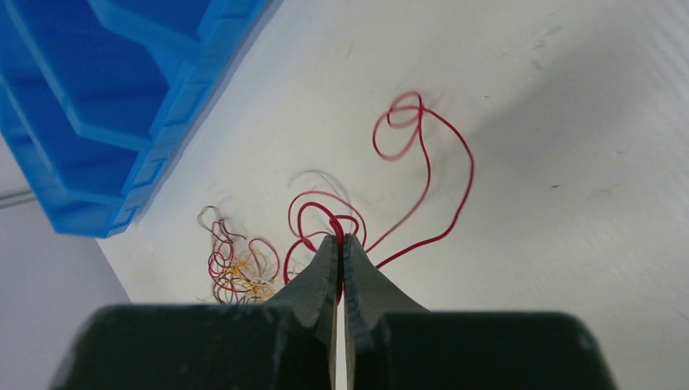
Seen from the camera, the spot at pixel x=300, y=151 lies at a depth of 34.0 centimetres.
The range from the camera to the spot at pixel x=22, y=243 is 76.5 centimetres.
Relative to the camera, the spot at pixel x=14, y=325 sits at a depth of 70.4 centimetres.
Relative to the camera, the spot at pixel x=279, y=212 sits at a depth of 38.7 centimetres.
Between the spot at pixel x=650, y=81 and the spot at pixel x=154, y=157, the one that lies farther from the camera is the spot at pixel x=154, y=157.
